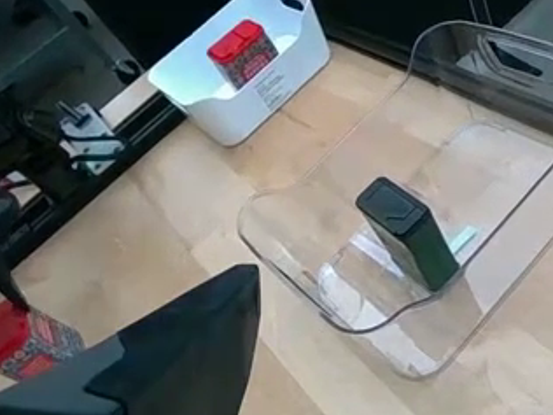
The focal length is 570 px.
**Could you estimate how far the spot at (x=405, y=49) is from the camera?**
Around 61.8 cm

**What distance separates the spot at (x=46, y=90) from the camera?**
Around 322.6 cm

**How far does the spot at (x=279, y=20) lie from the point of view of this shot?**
Around 73.9 cm

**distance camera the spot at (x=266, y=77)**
Around 65.8 cm

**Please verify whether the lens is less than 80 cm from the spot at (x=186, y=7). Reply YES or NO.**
NO

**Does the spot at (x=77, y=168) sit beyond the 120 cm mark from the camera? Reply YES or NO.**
NO

